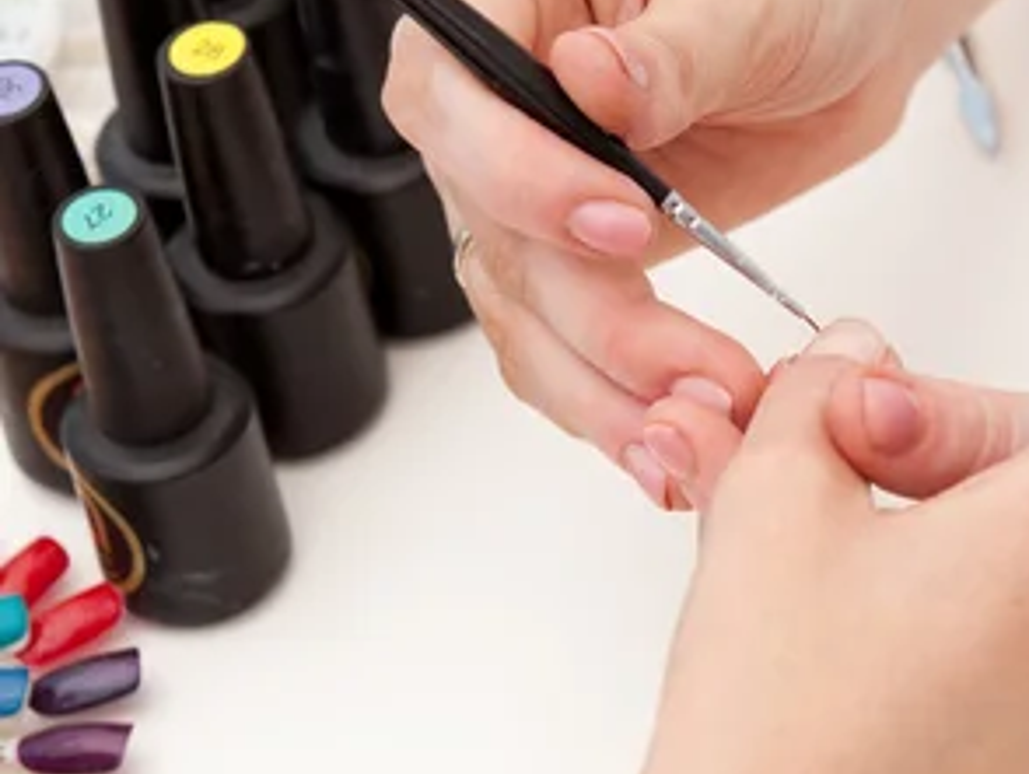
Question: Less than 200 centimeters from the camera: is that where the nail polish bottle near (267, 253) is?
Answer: yes

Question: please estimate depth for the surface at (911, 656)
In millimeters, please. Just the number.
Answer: 655

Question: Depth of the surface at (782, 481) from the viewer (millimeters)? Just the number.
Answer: 672

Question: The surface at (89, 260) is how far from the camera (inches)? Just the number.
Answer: 29.2

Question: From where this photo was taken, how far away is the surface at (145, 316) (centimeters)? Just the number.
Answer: 75.2

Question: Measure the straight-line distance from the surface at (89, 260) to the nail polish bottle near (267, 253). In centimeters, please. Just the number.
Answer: 5.3

